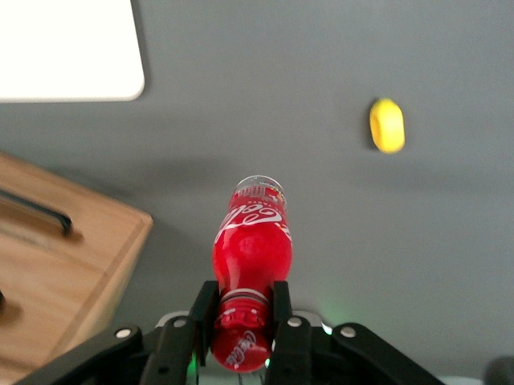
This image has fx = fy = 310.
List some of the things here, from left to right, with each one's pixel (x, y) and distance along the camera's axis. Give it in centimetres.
white rectangular board: [51, 50], 45.3 cm
wooden drawer cabinet: [59, 290], 39.1 cm
yellow oval object: [385, 117], 46.3 cm

